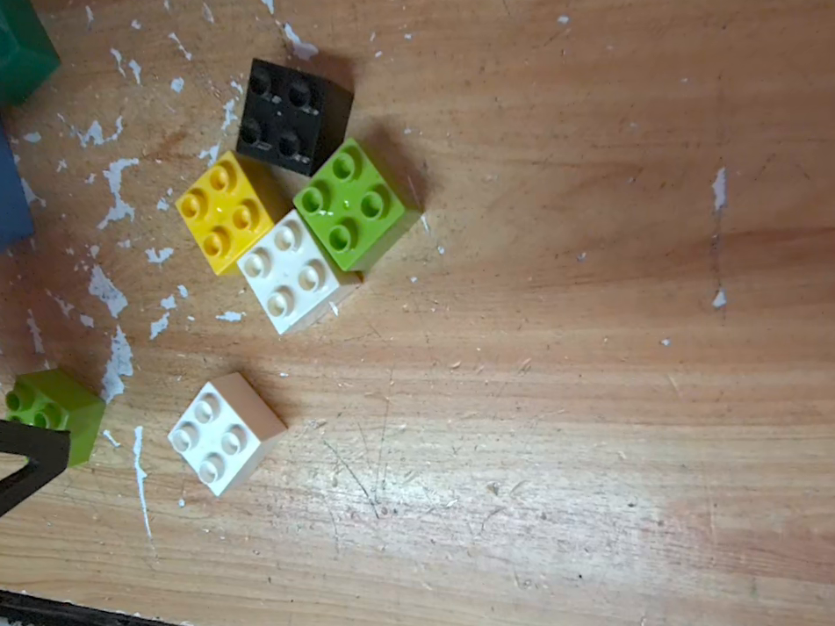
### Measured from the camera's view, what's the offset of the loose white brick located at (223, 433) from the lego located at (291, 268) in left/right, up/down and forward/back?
left 3.4 cm, down 6.0 cm and forward 2.1 cm

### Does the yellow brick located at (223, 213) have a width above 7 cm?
no

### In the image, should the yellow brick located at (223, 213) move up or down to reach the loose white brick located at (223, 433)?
down

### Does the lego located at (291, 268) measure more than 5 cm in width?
no

